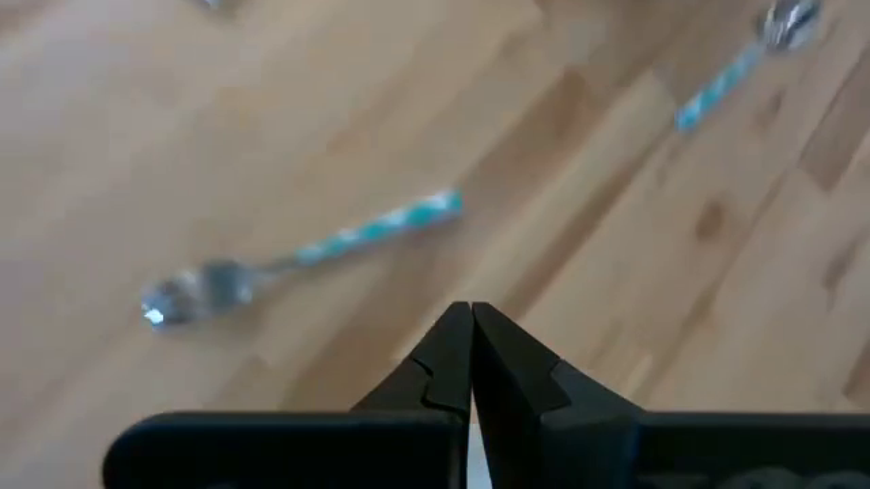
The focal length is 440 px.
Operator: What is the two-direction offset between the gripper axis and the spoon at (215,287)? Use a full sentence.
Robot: The in-plane displacement from the gripper axis to the spoon at (215,287) amounts to 13.1 cm to the left and 4.5 cm down.
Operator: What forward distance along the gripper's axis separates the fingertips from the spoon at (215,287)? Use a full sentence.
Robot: Along the tool axis, the spoon at (215,287) sits beyond the tool tip by 11.8 cm.
